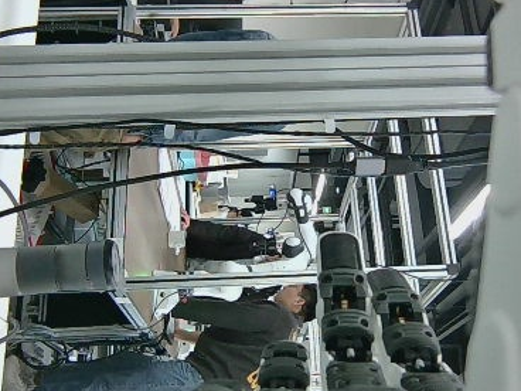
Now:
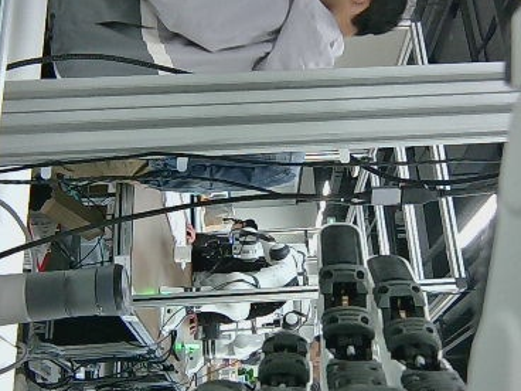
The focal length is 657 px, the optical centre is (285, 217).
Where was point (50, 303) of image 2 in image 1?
[41, 278]
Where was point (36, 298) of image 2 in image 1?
[26, 272]
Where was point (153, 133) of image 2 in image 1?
[143, 100]
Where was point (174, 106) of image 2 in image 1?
[165, 73]
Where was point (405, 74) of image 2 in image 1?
[396, 45]
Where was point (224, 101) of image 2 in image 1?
[215, 69]
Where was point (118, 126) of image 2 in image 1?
[108, 92]
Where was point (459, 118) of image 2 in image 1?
[449, 90]
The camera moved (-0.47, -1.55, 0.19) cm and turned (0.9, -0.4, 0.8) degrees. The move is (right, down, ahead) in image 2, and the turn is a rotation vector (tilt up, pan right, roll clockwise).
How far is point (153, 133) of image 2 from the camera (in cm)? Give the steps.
In image 1: (143, 100)
Lens distortion: small
Corrected for the turn = (143, 100) rotated by (-0.9, 0.4, -0.8) degrees = (147, 113)
Disparity in y = 113 - 133 = -20 px
Pixels from centre = 113 - 217 = -104 px
Depth = (focal length · move down - pixels from centre · move ahead) / disparity = (657 · (-1.55) - (-104) · 0.19) / (-20) = (-1018.35 - (-19.76)) / (-20) = -998.59 / (-20) = 49.9 cm
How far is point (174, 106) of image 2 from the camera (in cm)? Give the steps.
In image 1: (165, 73)
Lens distortion: small
Corrected for the turn = (165, 73) rotated by (-0.9, 0.4, -0.8) degrees = (168, 86)
Disparity in y = 86 - 106 = -20 px
Pixels from centre = 86 - 217 = -131 px
Depth = (focal length · move down - pixels from centre · move ahead) / disparity = (657 · (-1.55) - (-131) · 0.19) / (-20) = (-1018.35 - (-24.89)) / (-20) = -993.46 / (-20) = 49.7 cm
